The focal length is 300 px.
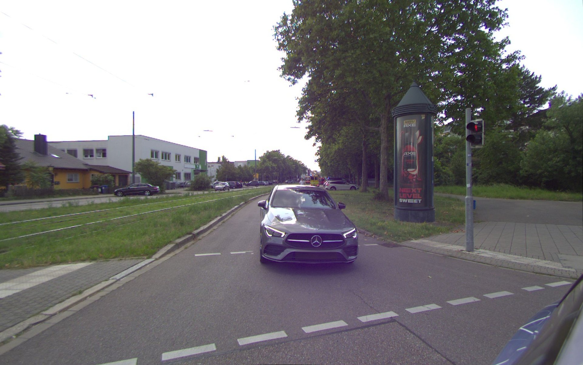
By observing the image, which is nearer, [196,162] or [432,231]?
[432,231]

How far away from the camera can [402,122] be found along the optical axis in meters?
11.8

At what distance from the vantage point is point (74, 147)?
54.1 meters

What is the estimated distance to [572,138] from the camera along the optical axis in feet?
83.2

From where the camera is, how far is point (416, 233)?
8.78 m

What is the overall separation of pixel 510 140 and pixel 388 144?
30565 mm

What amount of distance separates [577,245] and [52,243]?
1224 centimetres

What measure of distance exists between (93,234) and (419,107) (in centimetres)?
1146

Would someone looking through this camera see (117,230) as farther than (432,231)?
No

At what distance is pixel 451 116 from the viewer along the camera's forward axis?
54.1 feet

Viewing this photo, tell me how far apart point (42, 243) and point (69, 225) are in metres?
4.24

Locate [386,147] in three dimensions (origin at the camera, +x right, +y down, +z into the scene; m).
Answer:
(6.22, -1.91, 19.03)

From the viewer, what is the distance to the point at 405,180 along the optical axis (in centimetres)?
1169

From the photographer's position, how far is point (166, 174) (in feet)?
133

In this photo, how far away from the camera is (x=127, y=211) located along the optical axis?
15.0 meters

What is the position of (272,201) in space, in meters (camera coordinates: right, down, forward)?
(-0.37, 0.53, 7.50)

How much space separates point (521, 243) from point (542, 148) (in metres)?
26.1

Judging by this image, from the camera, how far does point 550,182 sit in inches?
1232

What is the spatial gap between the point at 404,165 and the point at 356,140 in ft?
90.2

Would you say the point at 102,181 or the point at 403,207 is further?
the point at 102,181

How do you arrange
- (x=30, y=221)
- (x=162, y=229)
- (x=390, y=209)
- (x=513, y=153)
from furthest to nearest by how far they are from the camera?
1. (x=513, y=153)
2. (x=390, y=209)
3. (x=30, y=221)
4. (x=162, y=229)

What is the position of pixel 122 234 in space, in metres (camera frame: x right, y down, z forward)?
(-4.35, 1.41, 7.94)

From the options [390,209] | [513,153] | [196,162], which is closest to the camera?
[390,209]
